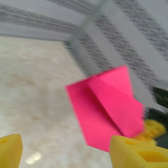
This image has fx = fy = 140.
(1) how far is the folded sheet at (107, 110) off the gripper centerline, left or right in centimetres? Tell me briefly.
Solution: Looks like 5.8 cm right.
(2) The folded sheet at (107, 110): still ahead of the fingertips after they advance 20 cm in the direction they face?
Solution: no
